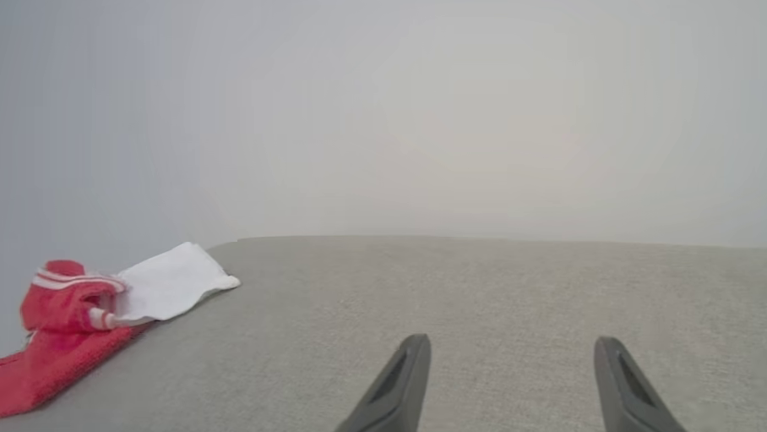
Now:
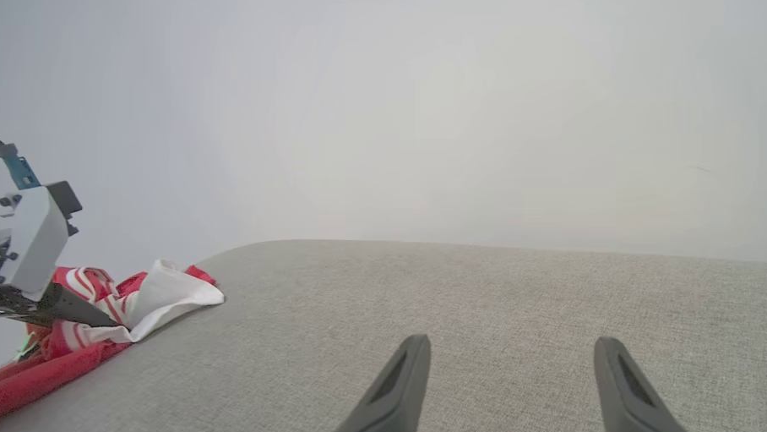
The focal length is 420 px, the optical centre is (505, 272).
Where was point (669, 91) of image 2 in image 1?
[601, 114]
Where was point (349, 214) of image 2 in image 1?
[323, 217]
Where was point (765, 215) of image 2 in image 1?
[678, 212]
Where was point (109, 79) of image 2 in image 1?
[75, 88]
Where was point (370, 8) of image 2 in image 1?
[346, 36]
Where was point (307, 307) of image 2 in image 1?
[314, 290]
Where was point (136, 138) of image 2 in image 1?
[101, 146]
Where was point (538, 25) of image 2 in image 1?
[494, 58]
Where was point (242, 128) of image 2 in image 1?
[217, 138]
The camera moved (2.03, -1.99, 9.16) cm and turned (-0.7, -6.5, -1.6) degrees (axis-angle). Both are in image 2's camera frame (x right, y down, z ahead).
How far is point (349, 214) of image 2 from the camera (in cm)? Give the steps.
In image 1: (323, 217)
Lens distortion: small
Without the rotation = (323, 217) rotated by (0.7, 6.5, 1.6) degrees = (378, 210)
Parallax in x = 378 - 349 = 29 px
Pixels from centre = 378 - 505 = -127 px
Depth = (focal length * move right - pixels from centre * move ahead) / parallax = (420 * 2.03 - (-127) * 9.16) / 29 = (852.6 - (-1163.32)) / 29 = 2015.92 / 29 = 69.5 cm
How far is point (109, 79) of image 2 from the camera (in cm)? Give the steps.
In image 1: (75, 88)
Lens distortion: too large to triangulate
Depth: about 74.9 cm
